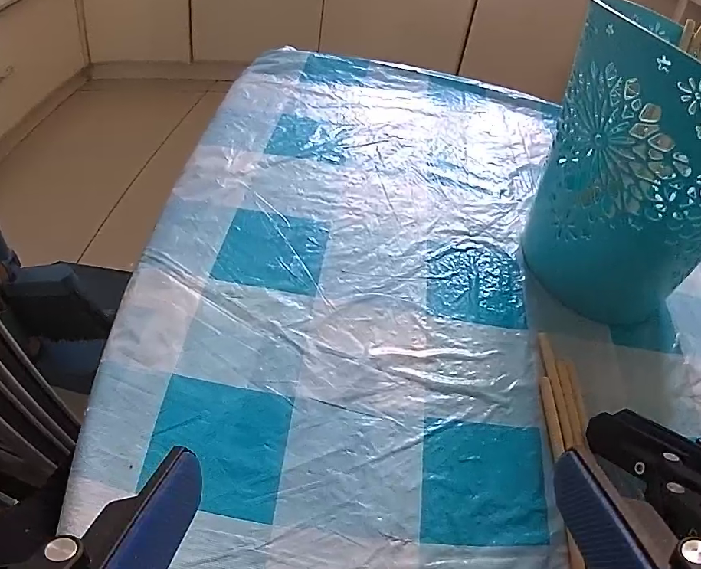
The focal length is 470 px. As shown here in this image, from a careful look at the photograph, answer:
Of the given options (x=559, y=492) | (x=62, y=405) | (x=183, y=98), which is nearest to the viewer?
(x=559, y=492)

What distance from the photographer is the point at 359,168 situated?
0.307 metres

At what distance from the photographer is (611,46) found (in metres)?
0.158

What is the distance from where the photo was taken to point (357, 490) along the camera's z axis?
0.559 feet

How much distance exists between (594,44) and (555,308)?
0.144m

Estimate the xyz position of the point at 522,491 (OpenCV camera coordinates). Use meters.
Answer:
(0.072, 0.086, 0.175)

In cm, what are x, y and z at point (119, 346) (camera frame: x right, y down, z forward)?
(-10.8, 2.7, 19.9)

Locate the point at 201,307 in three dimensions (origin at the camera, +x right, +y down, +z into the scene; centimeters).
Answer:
(-7.2, 1.0, 22.0)

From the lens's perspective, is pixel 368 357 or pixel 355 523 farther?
pixel 368 357

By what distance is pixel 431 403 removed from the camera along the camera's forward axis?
200 mm

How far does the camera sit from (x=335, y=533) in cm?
15.8

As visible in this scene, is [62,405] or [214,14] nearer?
[62,405]

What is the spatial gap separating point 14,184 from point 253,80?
0.937 m

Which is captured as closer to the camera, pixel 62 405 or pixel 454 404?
pixel 454 404

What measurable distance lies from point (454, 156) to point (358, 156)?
0.072 metres

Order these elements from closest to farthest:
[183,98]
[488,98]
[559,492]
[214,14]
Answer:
[559,492]
[488,98]
[214,14]
[183,98]

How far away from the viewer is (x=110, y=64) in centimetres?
121.6

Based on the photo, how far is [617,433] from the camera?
16.9cm

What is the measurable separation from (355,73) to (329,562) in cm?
38.2

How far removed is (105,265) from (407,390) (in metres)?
0.777

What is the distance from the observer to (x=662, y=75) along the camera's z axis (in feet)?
0.467

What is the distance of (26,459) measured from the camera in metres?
0.395

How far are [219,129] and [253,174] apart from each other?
62 millimetres
